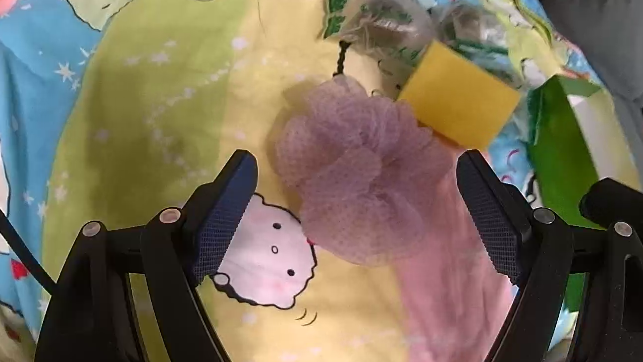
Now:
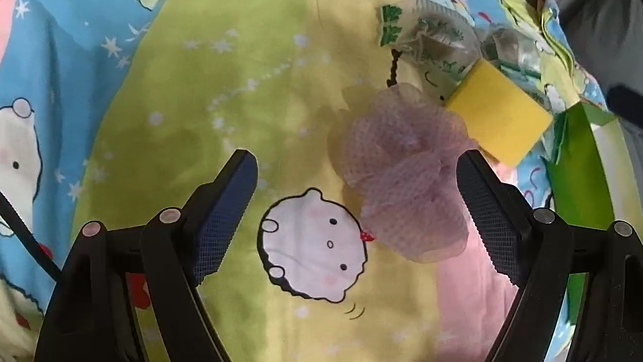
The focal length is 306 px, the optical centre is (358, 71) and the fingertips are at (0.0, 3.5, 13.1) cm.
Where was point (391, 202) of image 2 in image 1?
[333, 203]
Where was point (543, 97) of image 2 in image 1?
[514, 74]
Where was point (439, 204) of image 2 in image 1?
[387, 202]
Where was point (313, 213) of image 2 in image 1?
[255, 219]
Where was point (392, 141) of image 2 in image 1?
[330, 138]
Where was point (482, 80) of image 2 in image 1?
[436, 63]
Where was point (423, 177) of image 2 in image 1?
[368, 175]
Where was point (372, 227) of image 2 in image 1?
[313, 230]
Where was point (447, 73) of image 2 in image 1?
[399, 59]
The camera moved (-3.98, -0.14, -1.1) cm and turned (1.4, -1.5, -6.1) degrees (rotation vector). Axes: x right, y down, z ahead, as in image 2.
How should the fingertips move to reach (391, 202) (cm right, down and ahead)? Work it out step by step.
In image 1: (333, 203)
Lens distortion: too large to triangulate
Depth ~ 16.9 cm
Right of the camera ~ 2.0 cm
Down from the camera ~ 7.7 cm
From the fingertips = (right, down, depth) - fingertips = (2.0, 7.7, 16.9) - (0.0, 3.5, 13.1) = (2.0, 4.2, 3.8) cm
Would the fingertips close on that exact spot? no
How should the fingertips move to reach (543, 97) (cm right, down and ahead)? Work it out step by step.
In image 1: (514, 74)
Lens distortion: too large to triangulate
Depth ~ 28.5 cm
Right of the camera ~ 19.9 cm
Down from the camera ~ 2.8 cm
From the fingertips = (right, down, depth) - fingertips = (19.9, 2.8, 28.5) - (0.0, 3.5, 13.1) = (19.9, -0.7, 15.4) cm
Would the fingertips close on that exact spot? no
